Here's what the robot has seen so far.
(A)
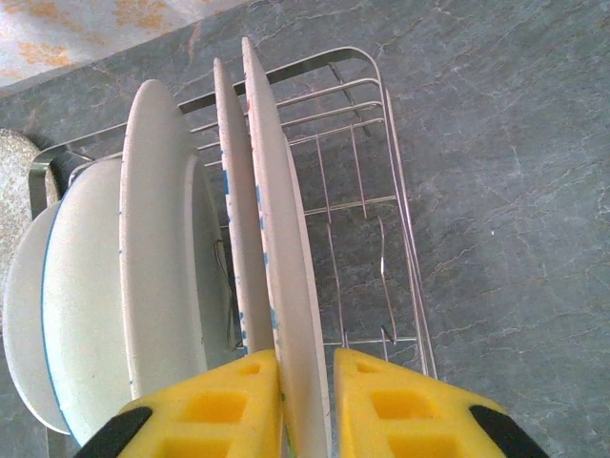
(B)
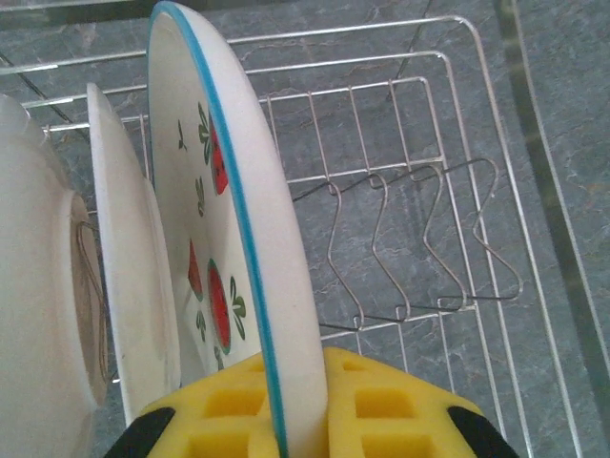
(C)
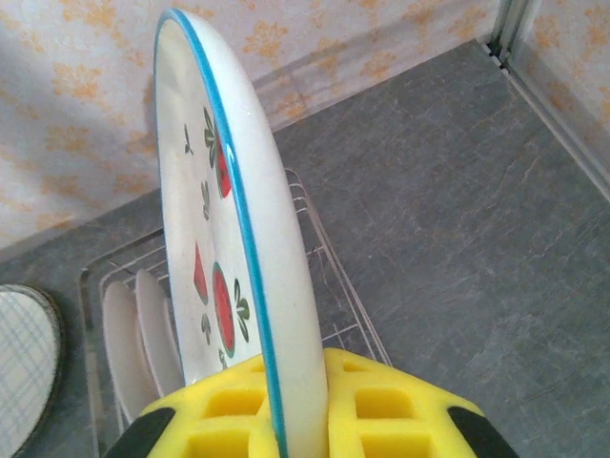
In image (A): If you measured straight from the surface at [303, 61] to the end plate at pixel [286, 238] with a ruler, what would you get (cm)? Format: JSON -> {"answer_cm": 16.4}
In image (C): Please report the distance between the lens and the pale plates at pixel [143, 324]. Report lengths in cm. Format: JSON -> {"answer_cm": 35.0}
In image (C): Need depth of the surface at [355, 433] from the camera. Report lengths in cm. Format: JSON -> {"answer_cm": 5.7}
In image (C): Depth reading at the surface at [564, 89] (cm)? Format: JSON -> {"answer_cm": 52.8}
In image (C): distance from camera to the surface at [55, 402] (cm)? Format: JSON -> {"answer_cm": 52.7}
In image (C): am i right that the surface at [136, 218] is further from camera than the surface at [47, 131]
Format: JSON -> {"answer": true}
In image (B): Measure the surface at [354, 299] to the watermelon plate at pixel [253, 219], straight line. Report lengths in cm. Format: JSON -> {"answer_cm": 22.8}
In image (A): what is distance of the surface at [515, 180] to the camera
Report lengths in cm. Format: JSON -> {"answer_cm": 27.9}
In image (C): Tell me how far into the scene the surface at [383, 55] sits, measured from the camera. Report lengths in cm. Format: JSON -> {"answer_cm": 54.7}
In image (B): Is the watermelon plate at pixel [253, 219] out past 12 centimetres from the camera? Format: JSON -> {"answer": false}
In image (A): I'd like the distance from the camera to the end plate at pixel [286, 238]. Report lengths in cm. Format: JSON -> {"answer_cm": 9.6}
